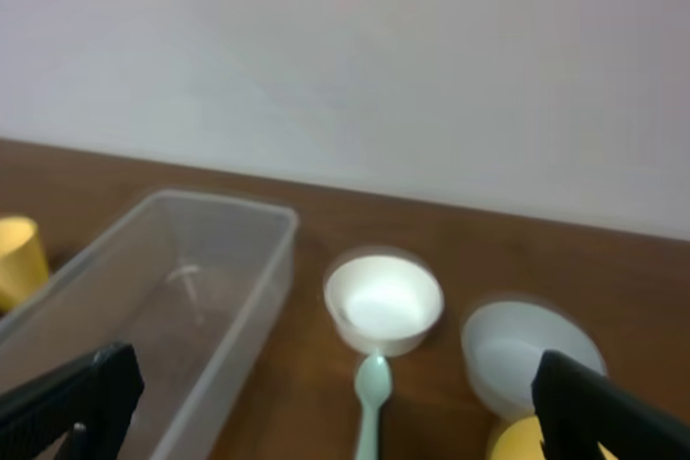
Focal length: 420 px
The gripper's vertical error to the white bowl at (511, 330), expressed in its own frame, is 20 cm down.
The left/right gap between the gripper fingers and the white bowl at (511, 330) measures 18 cm right.
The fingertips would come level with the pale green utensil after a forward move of 22 cm.
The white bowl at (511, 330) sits 42 cm from the camera.
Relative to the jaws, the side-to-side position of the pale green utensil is 4 cm right.
